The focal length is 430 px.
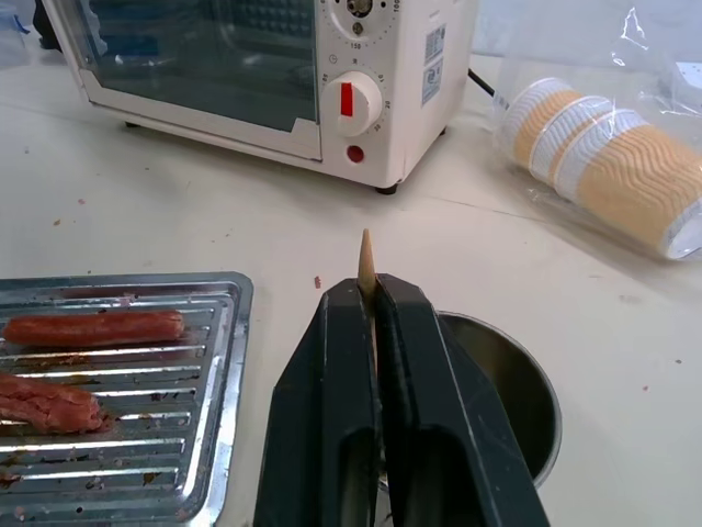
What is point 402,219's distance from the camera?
1.088ft

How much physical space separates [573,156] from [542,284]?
97 mm

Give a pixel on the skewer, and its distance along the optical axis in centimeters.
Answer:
[368,256], 9.9 centimeters

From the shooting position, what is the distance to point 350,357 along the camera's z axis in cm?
6.6

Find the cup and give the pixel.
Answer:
[494, 374]

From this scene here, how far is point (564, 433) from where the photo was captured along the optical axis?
19.3cm

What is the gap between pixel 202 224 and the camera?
0.33 meters

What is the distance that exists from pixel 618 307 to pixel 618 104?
148 mm

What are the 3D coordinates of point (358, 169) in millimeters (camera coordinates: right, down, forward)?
(10, -66, 314)

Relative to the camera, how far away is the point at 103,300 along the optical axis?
25.4cm

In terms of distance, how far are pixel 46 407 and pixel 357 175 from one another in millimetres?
229

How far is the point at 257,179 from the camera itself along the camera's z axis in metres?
0.38

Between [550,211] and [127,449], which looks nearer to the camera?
[127,449]

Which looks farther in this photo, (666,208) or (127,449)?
(666,208)

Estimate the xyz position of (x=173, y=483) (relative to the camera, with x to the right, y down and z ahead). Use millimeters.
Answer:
(-70, 92, 177)

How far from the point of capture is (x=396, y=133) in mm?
294

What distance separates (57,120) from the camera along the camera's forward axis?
0.48 metres

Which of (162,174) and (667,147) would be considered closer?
(667,147)
